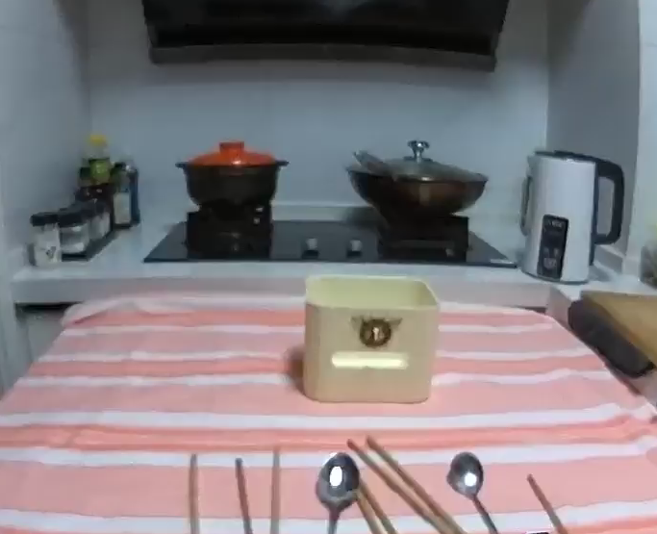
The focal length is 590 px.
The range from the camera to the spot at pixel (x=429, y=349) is 0.71 m.
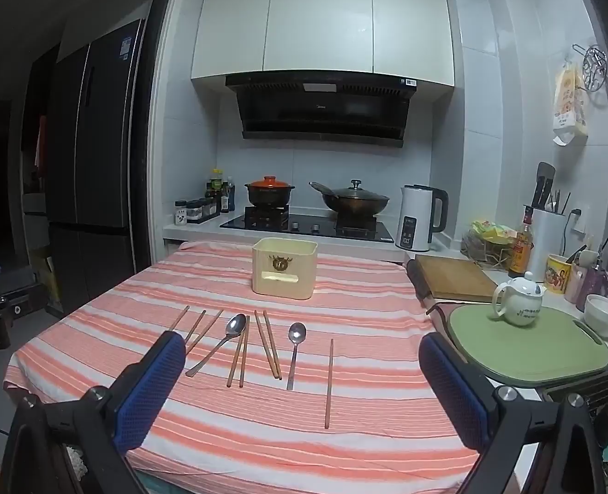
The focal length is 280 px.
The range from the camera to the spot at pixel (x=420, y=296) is 0.70 m.
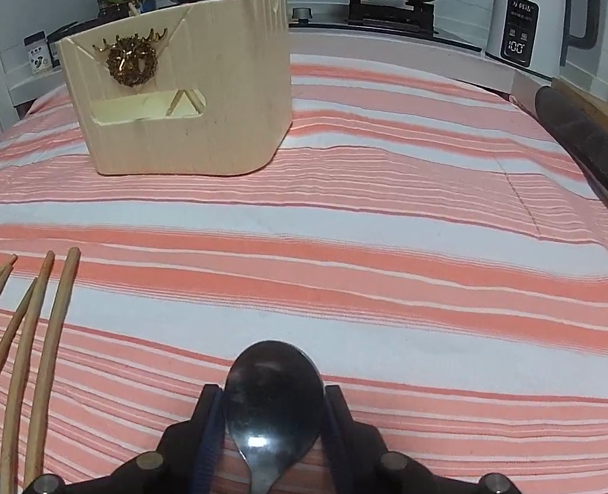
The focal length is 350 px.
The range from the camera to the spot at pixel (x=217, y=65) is 0.19 m.
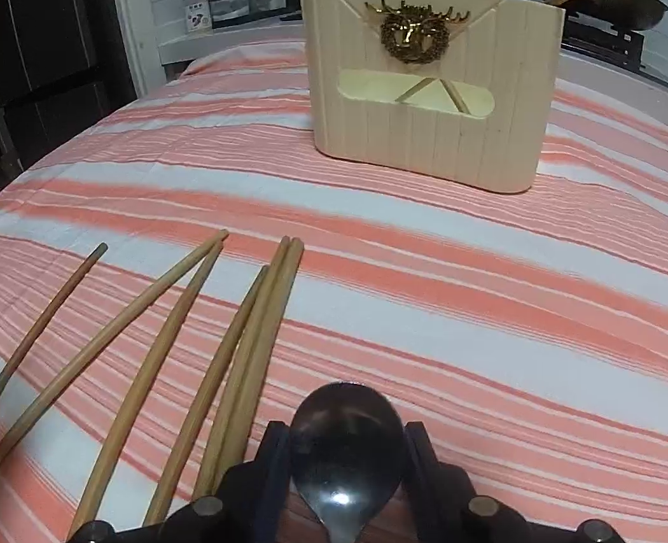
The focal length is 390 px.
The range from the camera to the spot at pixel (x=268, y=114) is 0.35 m.
